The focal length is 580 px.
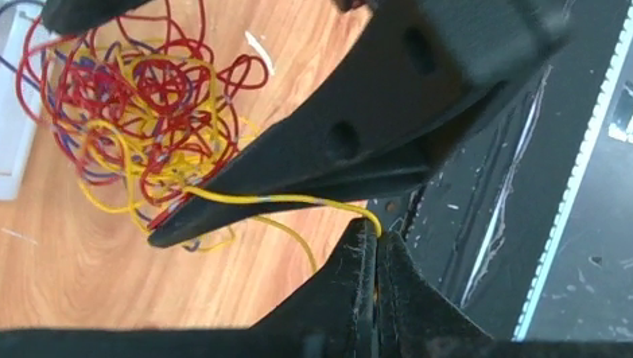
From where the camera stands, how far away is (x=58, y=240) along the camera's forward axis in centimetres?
39.9

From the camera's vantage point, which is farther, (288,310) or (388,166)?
(388,166)

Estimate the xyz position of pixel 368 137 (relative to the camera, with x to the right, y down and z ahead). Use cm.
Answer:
(1.0, -0.8, 10.8)

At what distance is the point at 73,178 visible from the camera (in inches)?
15.61

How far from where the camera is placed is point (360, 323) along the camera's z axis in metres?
0.084

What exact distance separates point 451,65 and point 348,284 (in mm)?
42

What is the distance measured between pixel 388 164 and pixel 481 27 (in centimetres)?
7.0

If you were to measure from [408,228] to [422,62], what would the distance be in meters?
0.366

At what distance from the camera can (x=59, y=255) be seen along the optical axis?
400mm

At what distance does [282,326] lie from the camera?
81 mm

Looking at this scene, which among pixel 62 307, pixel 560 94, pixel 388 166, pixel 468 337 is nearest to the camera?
pixel 468 337

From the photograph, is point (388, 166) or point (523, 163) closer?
point (388, 166)

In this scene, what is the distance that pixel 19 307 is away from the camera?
0.399 m

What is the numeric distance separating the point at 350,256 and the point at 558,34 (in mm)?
59

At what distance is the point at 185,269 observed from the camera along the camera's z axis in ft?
1.364

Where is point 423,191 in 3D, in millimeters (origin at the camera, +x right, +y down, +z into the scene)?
(83, 10, 443)

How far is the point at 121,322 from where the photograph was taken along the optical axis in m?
0.412

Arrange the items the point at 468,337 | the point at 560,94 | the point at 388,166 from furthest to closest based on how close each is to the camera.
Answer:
the point at 560,94 → the point at 388,166 → the point at 468,337

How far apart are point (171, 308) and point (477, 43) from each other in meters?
0.377

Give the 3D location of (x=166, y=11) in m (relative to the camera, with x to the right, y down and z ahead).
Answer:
(-0.096, -0.109, 0.386)

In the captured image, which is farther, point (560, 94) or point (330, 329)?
point (560, 94)

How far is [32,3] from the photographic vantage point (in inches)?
13.24
